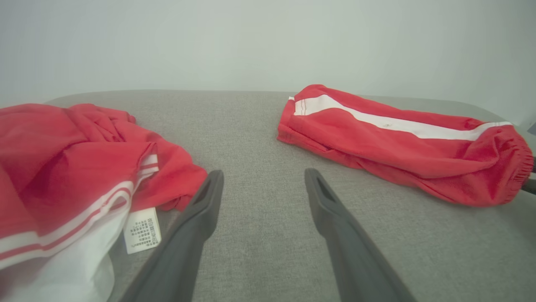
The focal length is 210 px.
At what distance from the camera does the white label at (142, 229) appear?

0.161 m

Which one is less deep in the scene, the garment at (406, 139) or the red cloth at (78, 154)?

The red cloth

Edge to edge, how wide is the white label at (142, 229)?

0.026 m

